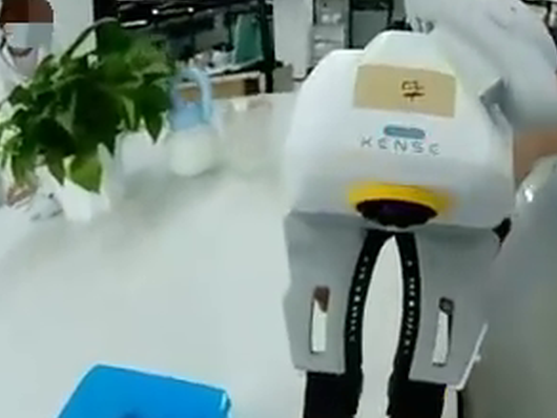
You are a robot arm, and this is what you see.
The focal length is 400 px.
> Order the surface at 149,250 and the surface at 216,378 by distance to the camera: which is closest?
surface at 216,378
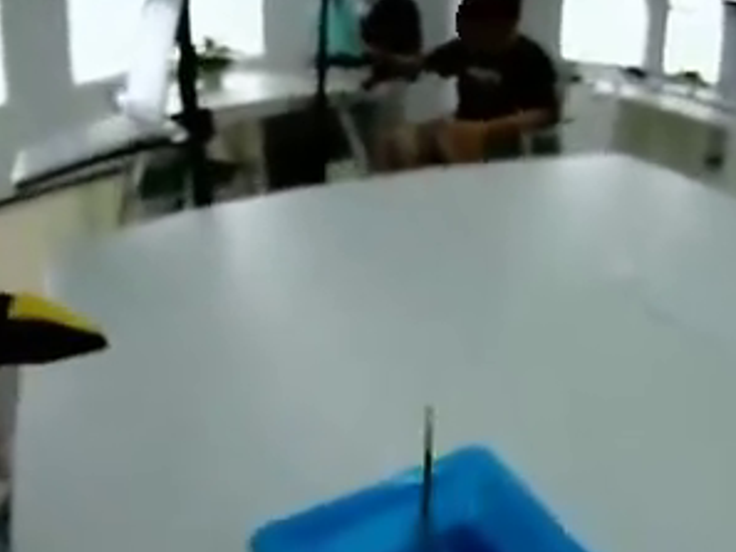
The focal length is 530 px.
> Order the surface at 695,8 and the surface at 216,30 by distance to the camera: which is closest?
surface at 216,30
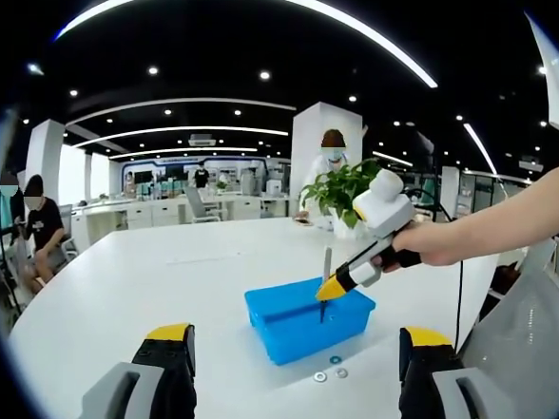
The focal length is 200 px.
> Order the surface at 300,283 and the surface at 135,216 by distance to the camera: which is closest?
surface at 300,283
